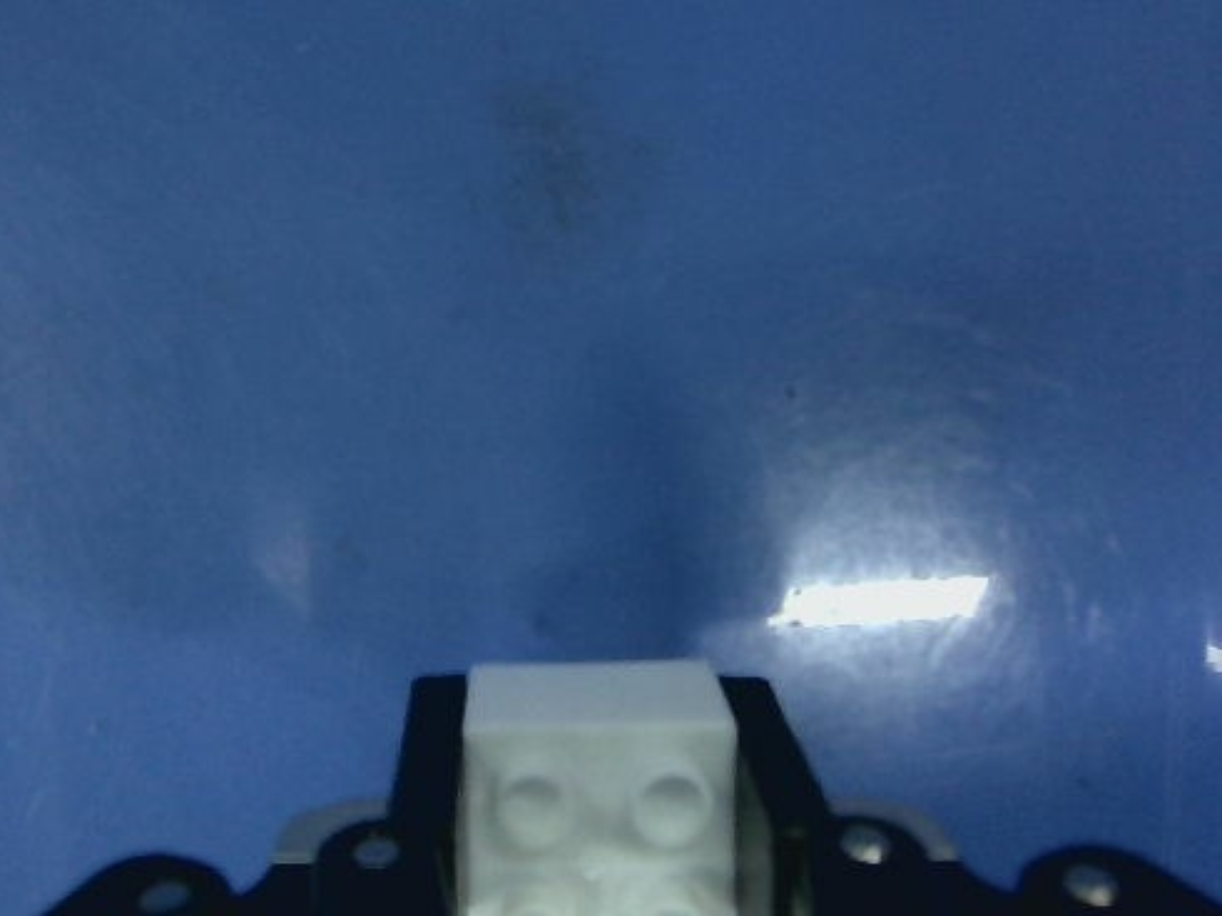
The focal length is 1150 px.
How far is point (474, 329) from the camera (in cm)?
16.6
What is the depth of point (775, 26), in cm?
16.2
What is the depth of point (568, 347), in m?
0.167
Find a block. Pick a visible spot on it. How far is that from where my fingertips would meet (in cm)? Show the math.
Where the fingertips would meet: pixel (601, 737), depth ~ 16.0 cm
Block: pixel (596, 765), depth ~ 13.2 cm
Ahead = object depth - fingertip depth = 13.2 - 16.0 = -2.8 cm
Right of the fingertips ~ -0.3 cm
Down from the fingertips ~ -0.7 cm
Distance = sqrt(ahead**2 + right**2 + down**2) = sqrt((-2.8)**2 + (-0.3)**2 + (-0.7)**2) = 2.9 cm
